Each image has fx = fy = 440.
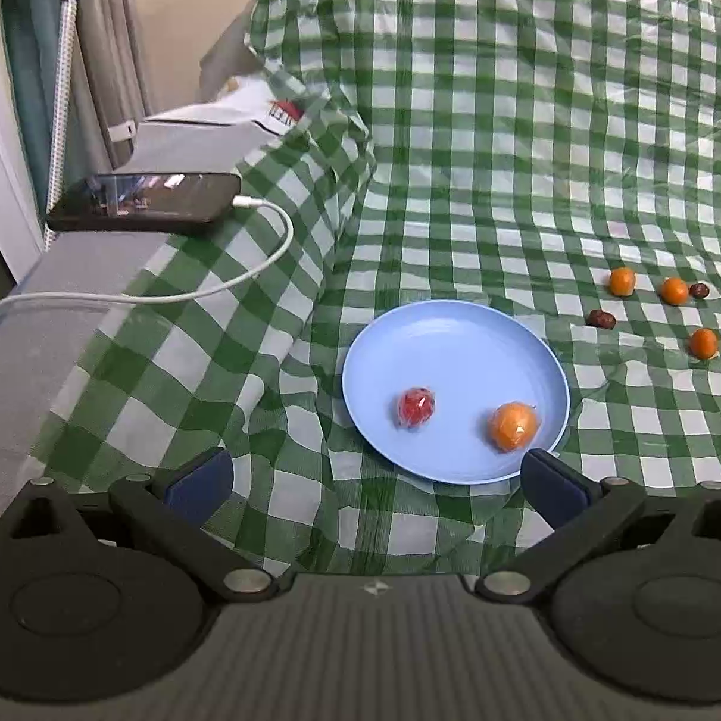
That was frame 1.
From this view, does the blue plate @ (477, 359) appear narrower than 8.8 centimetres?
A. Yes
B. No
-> B
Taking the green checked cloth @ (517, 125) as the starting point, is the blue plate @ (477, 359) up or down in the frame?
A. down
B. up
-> A
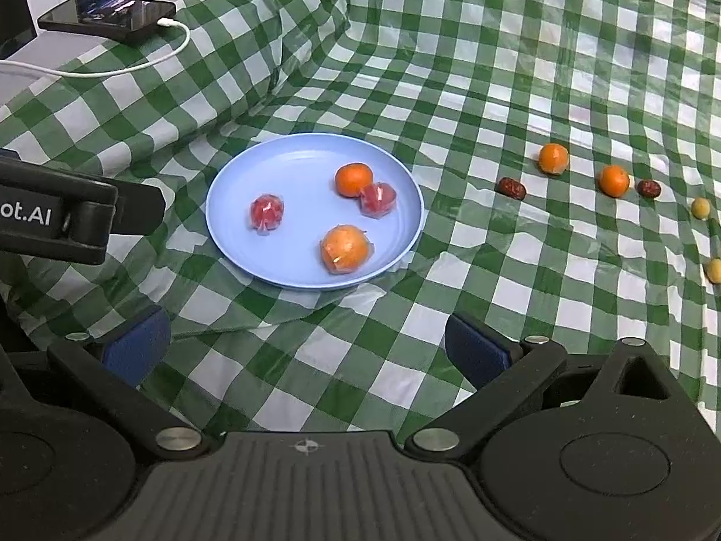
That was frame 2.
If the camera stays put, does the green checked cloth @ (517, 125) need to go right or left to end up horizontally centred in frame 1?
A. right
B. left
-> B
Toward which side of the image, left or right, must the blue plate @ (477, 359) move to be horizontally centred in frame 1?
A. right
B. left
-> B
